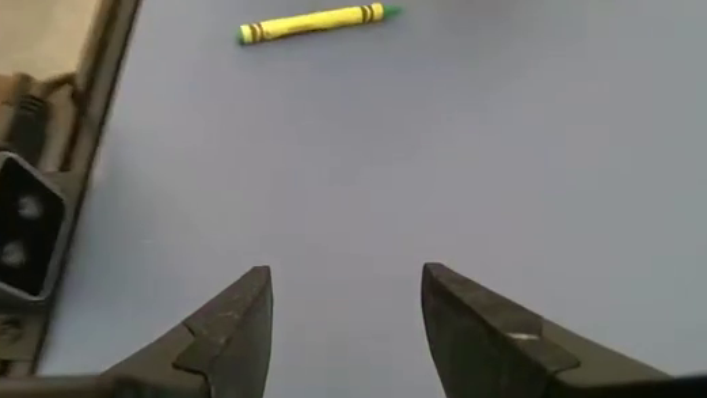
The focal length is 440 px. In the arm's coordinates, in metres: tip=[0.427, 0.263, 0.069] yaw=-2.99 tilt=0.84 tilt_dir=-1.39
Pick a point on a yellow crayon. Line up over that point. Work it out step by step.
Yellow crayon: pixel (330, 19)
Spot straight below the gripper: (338, 345)
Gap right in the picture: about 0.001 m
Gap up in the picture: about 0.170 m
Picture right, in the arm's axes = (cos(yaw), sin(yaw)) = (cos(-2.99), sin(-2.99)) = (-0.989, -0.151)
Picture up, in the arm's axes = (-sin(yaw), cos(yaw)) = (0.151, -0.989)
Move = gap right * picture right + gap up * picture up = 0.001 * (-0.989, -0.151) + 0.170 * (0.151, -0.989) = (0.025, -0.168) m
Goal = tip + move = (0.427, 0.263) + (0.025, -0.168) = (0.452, 0.095) m
Distance to move = sqrt(0.025^2 + (-0.168)^2) = 0.170 m
Already lined up (within 0.02 m)? 0.170 >= 0.02, so no
